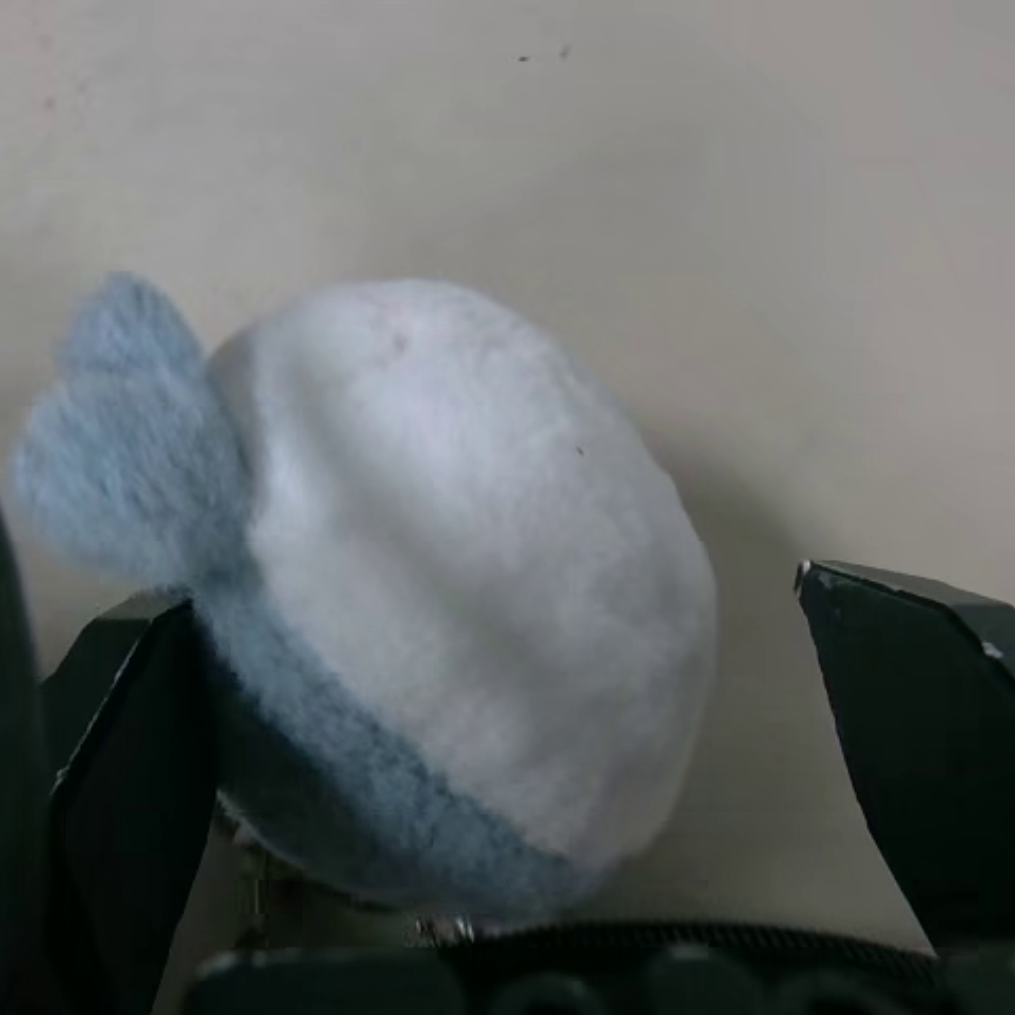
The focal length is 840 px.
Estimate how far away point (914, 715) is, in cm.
7.9
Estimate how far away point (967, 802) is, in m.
0.072
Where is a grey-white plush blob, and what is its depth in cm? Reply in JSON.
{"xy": [438, 593], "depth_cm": 7.4}
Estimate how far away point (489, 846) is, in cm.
7.4
